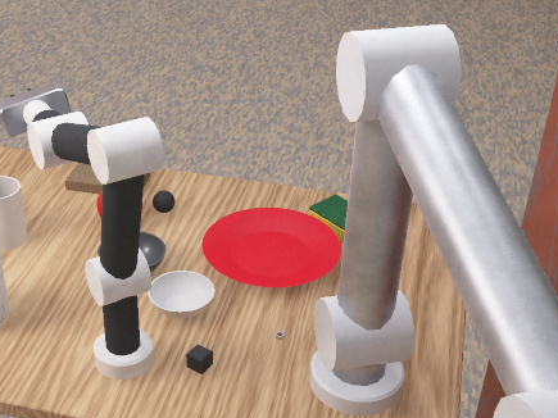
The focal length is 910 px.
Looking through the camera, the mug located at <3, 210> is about 5.1 feet away.
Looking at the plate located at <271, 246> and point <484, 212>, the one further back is the plate located at <271, 246>.
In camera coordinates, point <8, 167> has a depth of 6.0 feet.
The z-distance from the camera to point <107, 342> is 4.4 feet.
